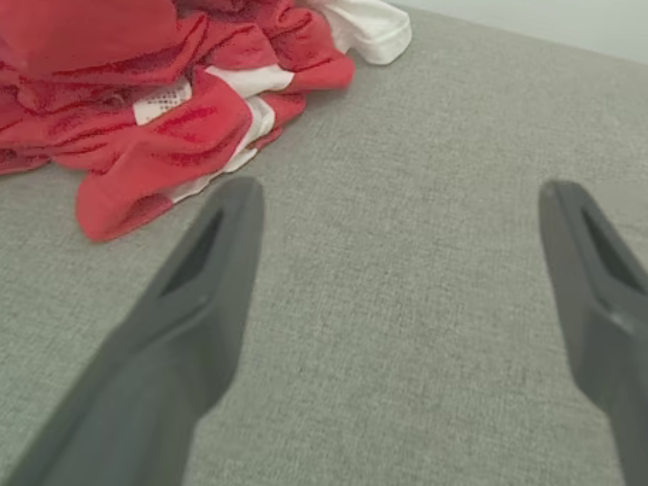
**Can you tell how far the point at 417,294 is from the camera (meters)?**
0.261 meters.

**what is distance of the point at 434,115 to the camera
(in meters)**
0.350 meters.

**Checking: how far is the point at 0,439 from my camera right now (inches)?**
8.7 inches.

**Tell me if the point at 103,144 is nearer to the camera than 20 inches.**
Yes.

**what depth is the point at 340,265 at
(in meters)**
0.269 meters.

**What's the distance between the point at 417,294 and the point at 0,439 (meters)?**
0.140 meters.

